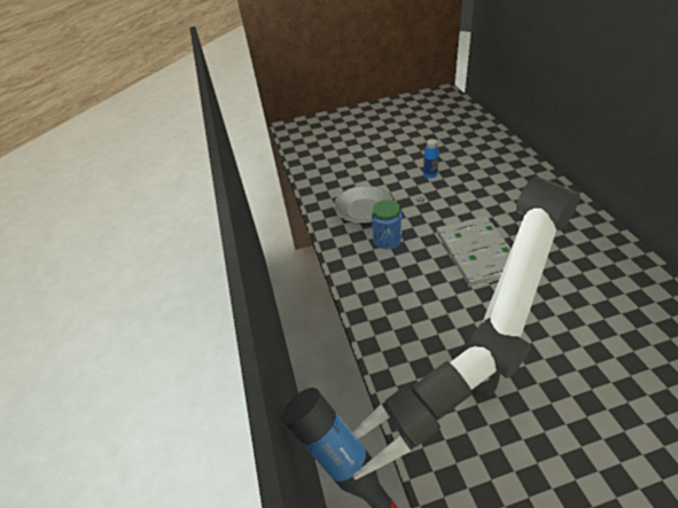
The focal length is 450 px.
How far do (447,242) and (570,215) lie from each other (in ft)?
1.688

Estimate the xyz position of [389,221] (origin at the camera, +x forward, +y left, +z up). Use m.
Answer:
(1.128, -0.128, 0.081)

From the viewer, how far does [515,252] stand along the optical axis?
65.0 centimetres

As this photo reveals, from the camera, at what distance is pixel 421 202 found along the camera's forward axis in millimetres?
1327

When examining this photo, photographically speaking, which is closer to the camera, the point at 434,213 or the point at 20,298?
the point at 434,213

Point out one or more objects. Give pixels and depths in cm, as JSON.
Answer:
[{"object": "jar", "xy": [387, 224], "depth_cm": 113.0}, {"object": "plate", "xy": [359, 202], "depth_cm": 135.1}, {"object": "bottle", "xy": [430, 159], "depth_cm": 136.3}]

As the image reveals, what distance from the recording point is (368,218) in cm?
129.3

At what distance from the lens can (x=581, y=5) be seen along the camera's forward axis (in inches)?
47.76

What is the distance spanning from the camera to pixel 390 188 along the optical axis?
139.2 centimetres

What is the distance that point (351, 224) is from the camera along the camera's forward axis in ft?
4.226

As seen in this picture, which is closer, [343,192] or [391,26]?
[343,192]

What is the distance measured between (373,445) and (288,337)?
1.868 ft

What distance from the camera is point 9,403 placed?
1.768 metres

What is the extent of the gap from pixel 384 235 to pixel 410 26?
0.962 metres

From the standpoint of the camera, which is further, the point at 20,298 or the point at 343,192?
the point at 20,298

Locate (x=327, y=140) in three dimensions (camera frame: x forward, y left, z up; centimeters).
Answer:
(163.7, 4.1, 41.4)

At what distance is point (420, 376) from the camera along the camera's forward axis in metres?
0.919

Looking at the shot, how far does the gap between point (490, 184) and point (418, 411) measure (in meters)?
0.941
